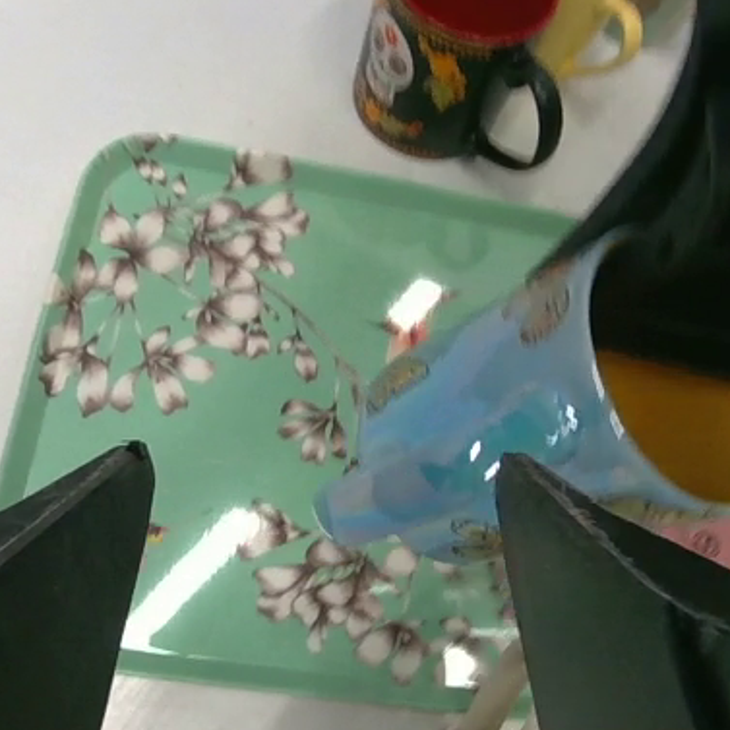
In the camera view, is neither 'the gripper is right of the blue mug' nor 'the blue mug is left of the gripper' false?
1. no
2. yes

1

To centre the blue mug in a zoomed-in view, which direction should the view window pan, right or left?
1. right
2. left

1

